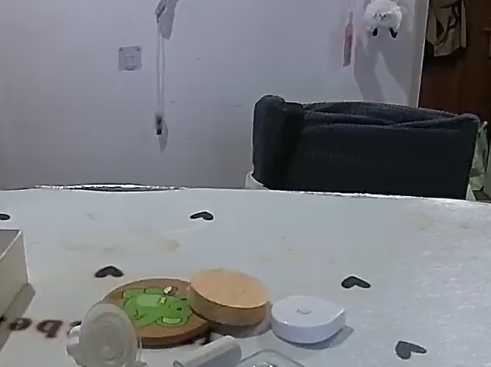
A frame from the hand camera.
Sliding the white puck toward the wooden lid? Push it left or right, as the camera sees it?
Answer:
left
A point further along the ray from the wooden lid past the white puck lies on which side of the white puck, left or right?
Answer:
right
